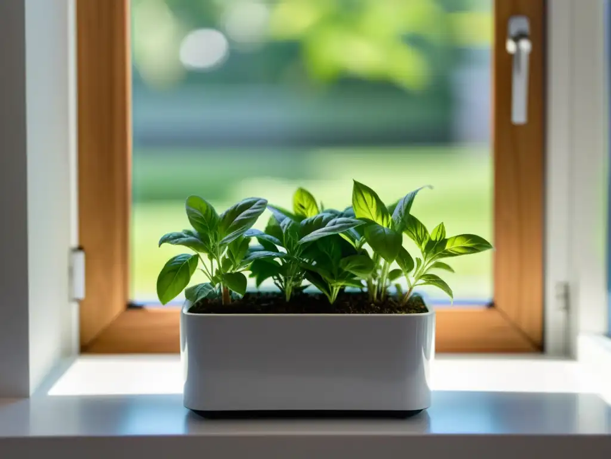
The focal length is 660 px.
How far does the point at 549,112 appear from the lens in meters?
1.16

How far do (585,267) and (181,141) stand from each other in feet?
2.44

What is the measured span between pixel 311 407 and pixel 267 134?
0.55 m

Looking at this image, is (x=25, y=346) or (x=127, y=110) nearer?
(x=25, y=346)

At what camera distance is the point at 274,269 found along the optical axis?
906 mm

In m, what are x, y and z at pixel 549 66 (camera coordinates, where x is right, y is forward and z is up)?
(0.43, 1.16, 0.29)

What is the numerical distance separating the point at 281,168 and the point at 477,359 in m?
0.49

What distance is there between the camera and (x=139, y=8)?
1.19m

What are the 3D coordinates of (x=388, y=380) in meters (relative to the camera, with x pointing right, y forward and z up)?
(0.10, 0.83, -0.19)

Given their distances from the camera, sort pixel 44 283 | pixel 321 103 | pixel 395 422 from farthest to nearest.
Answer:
pixel 321 103 > pixel 44 283 > pixel 395 422

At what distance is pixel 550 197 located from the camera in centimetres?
116

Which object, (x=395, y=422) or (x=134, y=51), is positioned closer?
(x=395, y=422)

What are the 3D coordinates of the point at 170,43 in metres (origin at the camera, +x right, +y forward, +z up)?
(-0.25, 1.19, 0.34)

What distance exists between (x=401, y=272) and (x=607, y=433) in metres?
0.32

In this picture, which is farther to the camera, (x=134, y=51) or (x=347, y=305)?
(x=134, y=51)

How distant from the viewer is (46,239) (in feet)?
3.35

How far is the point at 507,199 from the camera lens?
1180mm

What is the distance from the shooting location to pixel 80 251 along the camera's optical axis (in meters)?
1.16

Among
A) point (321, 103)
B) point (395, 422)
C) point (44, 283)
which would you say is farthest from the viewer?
point (321, 103)

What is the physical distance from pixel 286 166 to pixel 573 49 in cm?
54

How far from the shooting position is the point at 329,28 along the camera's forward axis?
118cm

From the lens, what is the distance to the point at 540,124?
46.1 inches

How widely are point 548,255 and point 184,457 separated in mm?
732
